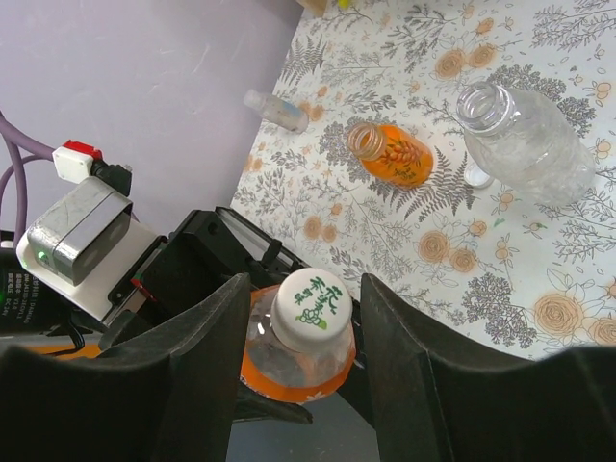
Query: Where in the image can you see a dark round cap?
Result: I don't see the dark round cap anywhere in the frame.
Query: How far does the spot at pixel (45, 331) lie from the point of view of this shot? Measure in m. Tell me briefly.
Result: 0.245 m.
